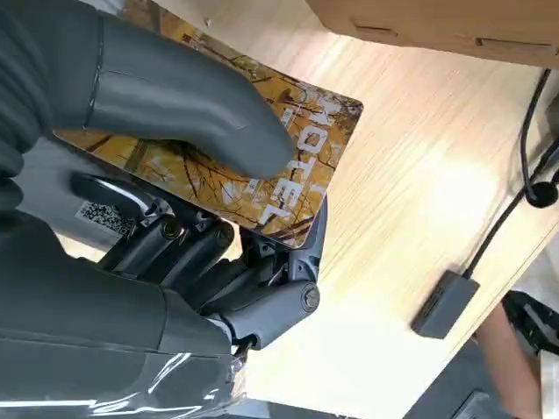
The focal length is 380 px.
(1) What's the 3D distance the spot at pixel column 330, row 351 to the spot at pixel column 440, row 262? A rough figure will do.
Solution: 0.15 m.
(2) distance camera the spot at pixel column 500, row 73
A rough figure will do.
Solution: 0.31 m.
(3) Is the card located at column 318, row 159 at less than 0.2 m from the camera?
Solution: Yes.
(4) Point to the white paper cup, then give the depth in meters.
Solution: I don't see the white paper cup anywhere in the frame.
